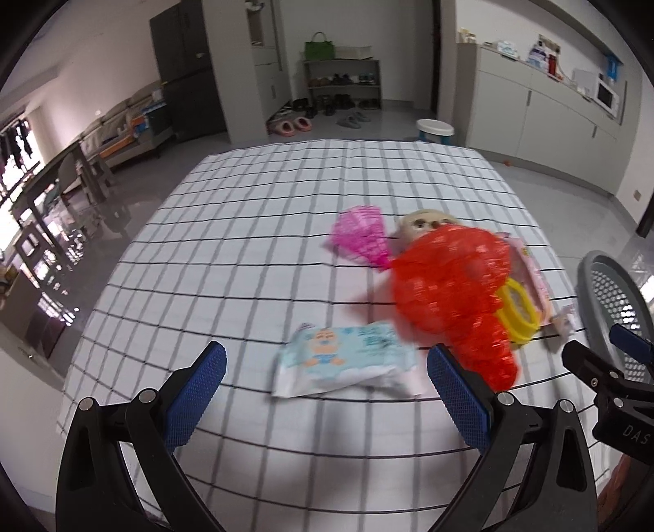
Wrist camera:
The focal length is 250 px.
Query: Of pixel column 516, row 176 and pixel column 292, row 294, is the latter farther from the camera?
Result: No.
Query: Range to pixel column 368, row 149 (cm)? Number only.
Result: 46.9
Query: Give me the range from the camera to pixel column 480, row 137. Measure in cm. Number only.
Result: 125.2
